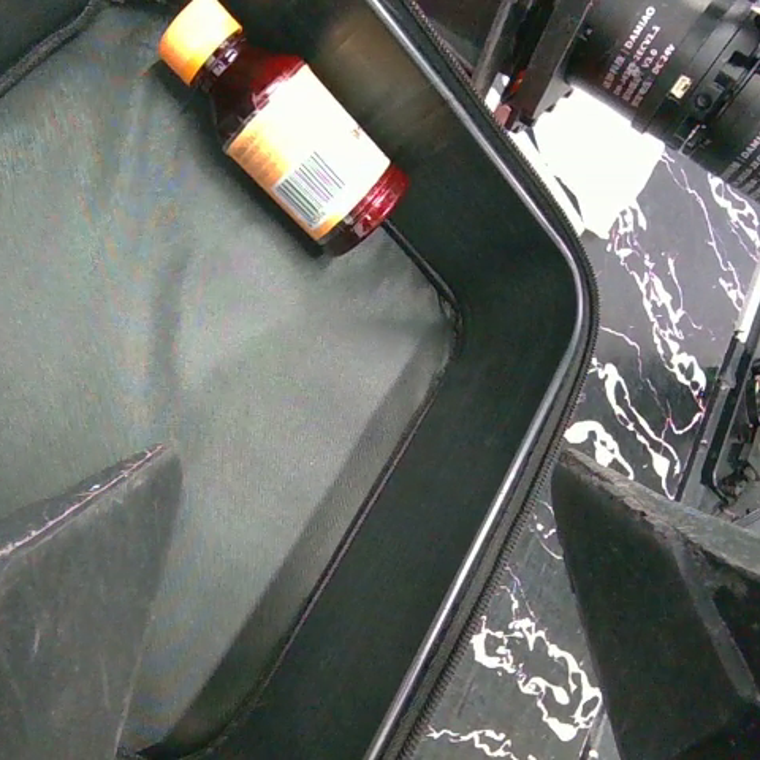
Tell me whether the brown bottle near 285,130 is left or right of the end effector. Left
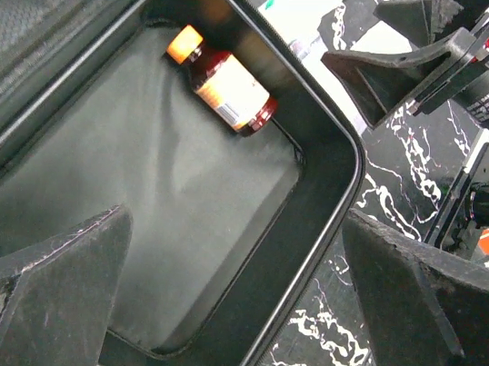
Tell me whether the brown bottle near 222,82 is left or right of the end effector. Left
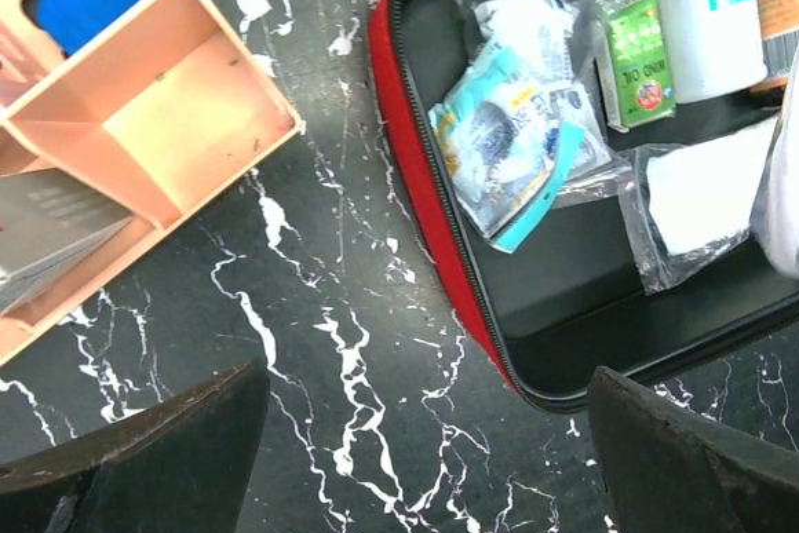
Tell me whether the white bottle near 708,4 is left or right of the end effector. Right
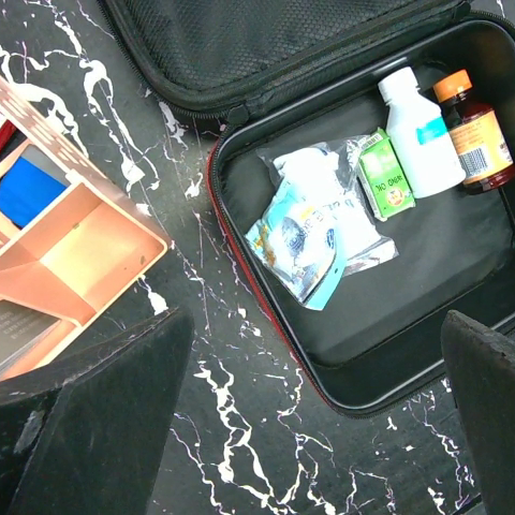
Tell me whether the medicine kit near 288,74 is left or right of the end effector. Left
